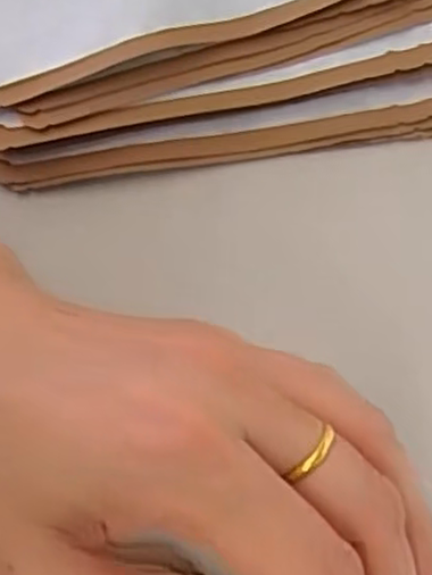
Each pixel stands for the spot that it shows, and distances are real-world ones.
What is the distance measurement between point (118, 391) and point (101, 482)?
0.019m

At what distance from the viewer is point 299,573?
0.172 metres

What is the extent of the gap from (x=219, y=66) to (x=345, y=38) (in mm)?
52

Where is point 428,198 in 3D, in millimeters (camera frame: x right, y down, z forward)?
(80, -35, 301)

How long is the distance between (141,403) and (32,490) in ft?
0.102

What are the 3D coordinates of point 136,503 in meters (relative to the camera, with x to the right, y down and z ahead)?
(-0.017, 0.043, 0.171)

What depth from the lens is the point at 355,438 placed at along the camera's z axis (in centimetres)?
19.6

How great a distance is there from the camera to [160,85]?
0.957ft

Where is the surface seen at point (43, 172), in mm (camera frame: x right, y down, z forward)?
(-66, -44, 293)

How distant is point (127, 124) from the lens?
29.2 centimetres

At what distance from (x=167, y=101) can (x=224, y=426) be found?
0.155 m

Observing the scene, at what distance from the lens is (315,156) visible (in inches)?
12.02

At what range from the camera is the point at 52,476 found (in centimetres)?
17.5

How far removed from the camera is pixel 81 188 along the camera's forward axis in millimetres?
298

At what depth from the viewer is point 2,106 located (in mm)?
283

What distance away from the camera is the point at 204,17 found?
0.294 m

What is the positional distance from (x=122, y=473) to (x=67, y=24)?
19.6cm

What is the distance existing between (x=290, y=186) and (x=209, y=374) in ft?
0.460
